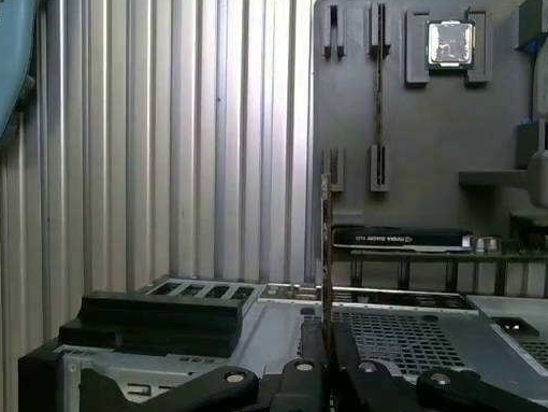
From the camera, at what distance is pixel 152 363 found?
206 millimetres

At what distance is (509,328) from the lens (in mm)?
298

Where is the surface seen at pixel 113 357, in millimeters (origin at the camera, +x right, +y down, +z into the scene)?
(-78, 74, 211)

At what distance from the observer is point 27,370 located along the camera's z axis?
0.21 meters

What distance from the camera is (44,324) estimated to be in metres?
0.39

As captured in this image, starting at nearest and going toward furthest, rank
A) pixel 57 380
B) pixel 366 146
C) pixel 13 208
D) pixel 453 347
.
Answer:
1. pixel 57 380
2. pixel 453 347
3. pixel 366 146
4. pixel 13 208

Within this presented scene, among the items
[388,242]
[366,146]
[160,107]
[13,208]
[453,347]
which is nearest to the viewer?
[453,347]

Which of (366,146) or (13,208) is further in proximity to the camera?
(13,208)

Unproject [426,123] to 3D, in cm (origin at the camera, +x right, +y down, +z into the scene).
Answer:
(12.1, -6.6, 33.1)

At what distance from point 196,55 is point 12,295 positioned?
271 millimetres

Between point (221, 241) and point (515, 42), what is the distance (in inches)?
11.18

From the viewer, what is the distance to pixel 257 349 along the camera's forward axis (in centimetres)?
22.6

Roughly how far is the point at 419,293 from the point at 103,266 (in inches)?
10.65

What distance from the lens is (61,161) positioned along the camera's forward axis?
1.242ft

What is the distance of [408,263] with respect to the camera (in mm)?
347

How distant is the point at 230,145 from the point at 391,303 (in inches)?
7.09

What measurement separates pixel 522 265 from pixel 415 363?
0.18 m

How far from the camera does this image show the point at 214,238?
36.6 cm

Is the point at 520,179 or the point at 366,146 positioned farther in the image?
the point at 366,146

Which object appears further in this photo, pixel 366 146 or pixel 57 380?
pixel 366 146

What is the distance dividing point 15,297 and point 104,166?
0.483 ft

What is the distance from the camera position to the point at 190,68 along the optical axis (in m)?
0.36

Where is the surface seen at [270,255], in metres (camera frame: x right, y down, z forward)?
(-0.003, 0.042, 0.360)
